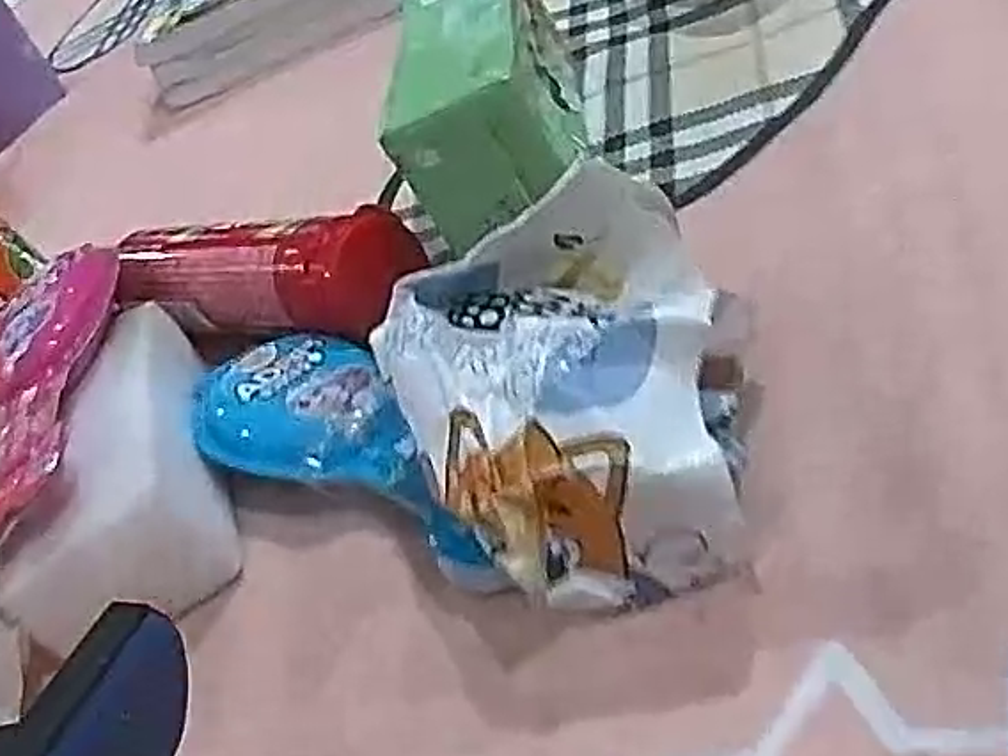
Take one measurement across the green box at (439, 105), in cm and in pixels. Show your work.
Physical span ≈ 3.7 cm
Endpoints: (378, 128), (543, 67)
Apparent span = √((543 − 378)² + (128 − 67)²) = 176 px
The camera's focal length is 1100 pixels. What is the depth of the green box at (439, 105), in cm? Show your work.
Depth = focal length × physical span / apparent span = 1100 × 3.7 / 176 = 23.1 cm
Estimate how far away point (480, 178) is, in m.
0.231
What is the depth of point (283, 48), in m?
0.391
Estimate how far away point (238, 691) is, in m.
0.191
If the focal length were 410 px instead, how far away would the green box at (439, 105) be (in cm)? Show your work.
Depth = focal length × physical span / apparent span = 410 × 3.7 / 176 = 8.6 cm
